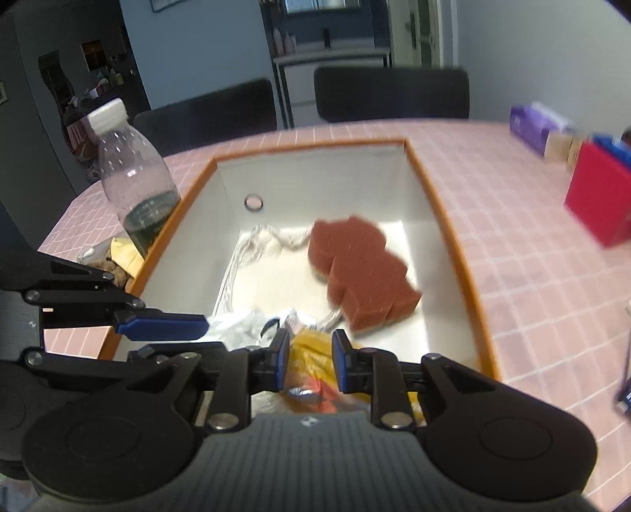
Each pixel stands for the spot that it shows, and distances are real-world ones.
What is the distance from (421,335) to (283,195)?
0.21m

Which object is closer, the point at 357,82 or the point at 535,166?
the point at 535,166

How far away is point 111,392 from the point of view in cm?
5.7

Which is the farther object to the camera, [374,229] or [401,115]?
[401,115]

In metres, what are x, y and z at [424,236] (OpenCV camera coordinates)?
(0.099, -0.026, 0.244)

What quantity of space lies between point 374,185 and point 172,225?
215mm

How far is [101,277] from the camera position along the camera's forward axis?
0.443 feet

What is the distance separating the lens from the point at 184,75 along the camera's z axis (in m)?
1.54

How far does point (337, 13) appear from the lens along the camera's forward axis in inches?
66.48

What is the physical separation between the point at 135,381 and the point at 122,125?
0.690 ft

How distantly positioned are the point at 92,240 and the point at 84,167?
2677 mm

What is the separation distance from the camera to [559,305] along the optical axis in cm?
23.5

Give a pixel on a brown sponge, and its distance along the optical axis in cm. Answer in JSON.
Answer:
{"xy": [363, 272], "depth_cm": 25.4}

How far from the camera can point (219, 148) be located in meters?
0.63

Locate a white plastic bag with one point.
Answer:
(237, 327)

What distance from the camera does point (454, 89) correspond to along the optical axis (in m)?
0.60

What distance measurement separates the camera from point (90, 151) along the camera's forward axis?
2142 millimetres

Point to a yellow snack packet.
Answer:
(312, 351)

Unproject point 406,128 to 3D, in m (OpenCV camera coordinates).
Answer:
(0.211, -0.304, 0.579)

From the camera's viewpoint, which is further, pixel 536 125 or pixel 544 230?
pixel 536 125

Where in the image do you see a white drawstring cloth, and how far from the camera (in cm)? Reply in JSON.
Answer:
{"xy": [260, 244], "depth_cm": 32.9}

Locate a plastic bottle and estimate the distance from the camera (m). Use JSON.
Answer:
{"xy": [134, 185], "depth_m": 0.205}
